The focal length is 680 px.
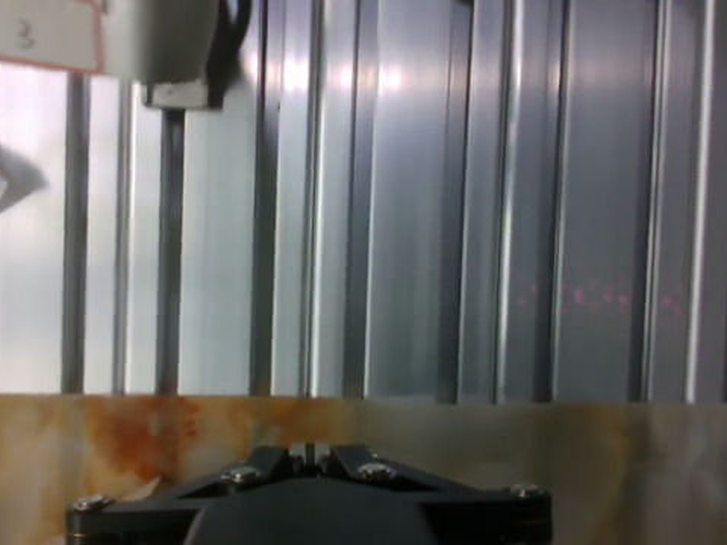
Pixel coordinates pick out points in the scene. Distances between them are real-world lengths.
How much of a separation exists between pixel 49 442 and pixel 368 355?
0.144 m

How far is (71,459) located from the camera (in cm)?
29.2

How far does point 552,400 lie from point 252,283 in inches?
5.52

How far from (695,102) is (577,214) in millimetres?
70

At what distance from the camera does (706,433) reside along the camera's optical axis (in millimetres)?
310

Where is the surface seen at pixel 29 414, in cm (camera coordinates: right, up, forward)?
(-14.5, -6.2, 29.1)

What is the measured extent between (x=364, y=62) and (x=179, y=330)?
0.142m

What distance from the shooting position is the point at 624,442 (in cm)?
30.8

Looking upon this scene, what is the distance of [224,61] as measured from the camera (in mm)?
291

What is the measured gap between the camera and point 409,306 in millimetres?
301

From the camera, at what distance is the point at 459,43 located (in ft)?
0.979

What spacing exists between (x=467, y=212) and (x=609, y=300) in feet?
0.239

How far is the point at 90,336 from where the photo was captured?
29.3 centimetres

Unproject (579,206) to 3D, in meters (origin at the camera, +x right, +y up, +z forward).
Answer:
(0.093, 0.029, 0.304)

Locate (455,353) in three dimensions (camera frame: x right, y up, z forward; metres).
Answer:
(0.040, -0.035, 0.303)

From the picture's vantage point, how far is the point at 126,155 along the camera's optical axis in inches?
11.48

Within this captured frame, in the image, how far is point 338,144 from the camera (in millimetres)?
297

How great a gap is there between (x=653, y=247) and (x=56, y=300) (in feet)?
0.855
